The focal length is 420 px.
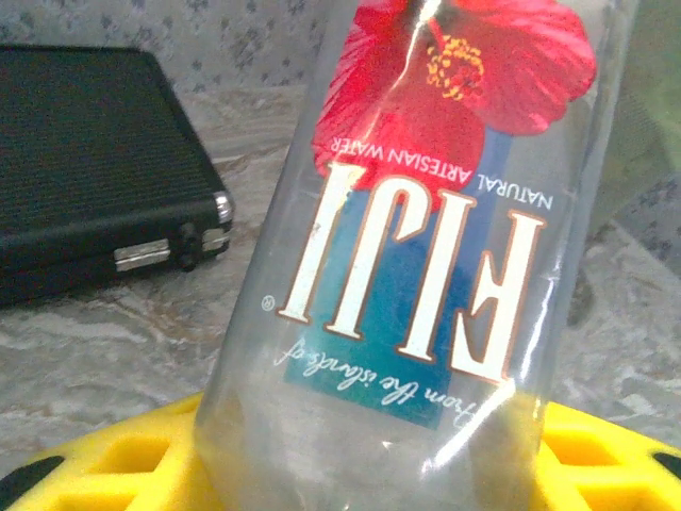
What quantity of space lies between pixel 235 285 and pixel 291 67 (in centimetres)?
33.9

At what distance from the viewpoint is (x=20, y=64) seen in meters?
0.30

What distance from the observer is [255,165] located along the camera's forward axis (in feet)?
1.35

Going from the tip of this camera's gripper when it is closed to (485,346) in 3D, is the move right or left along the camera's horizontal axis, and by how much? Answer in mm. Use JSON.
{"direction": "right", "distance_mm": 17}

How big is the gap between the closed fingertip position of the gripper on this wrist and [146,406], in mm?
207

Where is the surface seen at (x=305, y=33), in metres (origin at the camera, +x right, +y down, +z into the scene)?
(-0.049, -0.273, 0.508)

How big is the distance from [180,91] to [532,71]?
1.542 ft

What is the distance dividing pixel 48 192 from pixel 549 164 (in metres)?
0.28

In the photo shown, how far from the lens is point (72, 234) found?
0.24m

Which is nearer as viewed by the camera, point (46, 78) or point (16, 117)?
point (16, 117)

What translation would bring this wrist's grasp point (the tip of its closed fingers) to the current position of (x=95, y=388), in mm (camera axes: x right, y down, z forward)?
(-152, 44, 155)

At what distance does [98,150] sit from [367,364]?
293mm

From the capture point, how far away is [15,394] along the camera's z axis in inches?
9.19

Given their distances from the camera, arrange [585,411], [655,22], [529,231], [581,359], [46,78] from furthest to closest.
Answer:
[581,359] → [585,411] → [46,78] → [655,22] → [529,231]

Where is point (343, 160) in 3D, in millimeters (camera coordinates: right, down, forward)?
(0, -14, 61)

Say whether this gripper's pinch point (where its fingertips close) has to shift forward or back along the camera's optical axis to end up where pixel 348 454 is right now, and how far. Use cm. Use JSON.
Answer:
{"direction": "back", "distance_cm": 4.0}

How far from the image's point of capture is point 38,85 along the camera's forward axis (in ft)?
0.97

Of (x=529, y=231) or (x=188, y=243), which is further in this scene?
(x=188, y=243)

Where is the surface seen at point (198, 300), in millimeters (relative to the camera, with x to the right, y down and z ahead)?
(-107, 32, 304)

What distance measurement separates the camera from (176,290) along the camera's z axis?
303 mm

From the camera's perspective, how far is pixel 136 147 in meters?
0.29

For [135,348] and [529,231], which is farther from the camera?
[135,348]

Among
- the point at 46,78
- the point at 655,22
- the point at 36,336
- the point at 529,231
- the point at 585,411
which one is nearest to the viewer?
the point at 529,231

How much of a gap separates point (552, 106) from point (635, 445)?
53 millimetres

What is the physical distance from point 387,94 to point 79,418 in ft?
0.86

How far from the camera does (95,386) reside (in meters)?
0.25

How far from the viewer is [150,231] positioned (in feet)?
0.86
